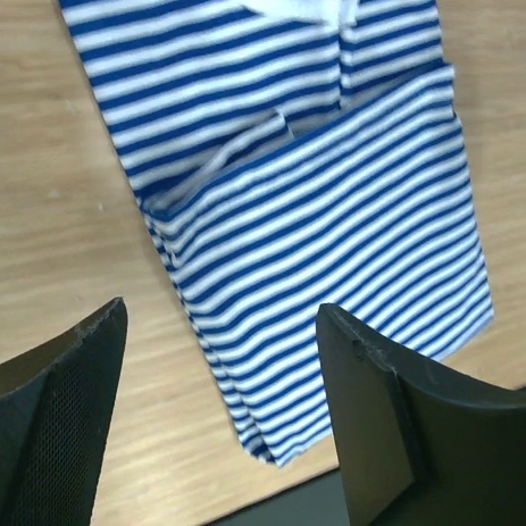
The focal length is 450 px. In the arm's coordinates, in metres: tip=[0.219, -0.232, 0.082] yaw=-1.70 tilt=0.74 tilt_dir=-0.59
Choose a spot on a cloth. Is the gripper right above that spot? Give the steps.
Cloth: pixel (283, 123)
Where the gripper would land: (178, 270)
Offset right in the image: about 0.050 m
Offset up in the image: about 0.065 m
Image right, in the arm's axes = (cos(yaw), sin(yaw)) = (cos(-1.70), sin(-1.70)) = (-0.129, -0.992)
Image up, in the arm's axes = (-sin(yaw), cos(yaw)) = (0.992, -0.129)
Move = offset right * image right + offset up * image up = 0.050 * (-0.129, -0.992) + 0.065 * (0.992, -0.129) = (0.058, -0.058) m
Target = tip + move = (0.219, -0.232) + (0.058, -0.058) = (0.277, -0.290) m
Distance to move = sqrt(0.058^2 + (-0.058)^2) = 0.082 m
Lined up (within 0.02 m)? 0.082 >= 0.02, so no
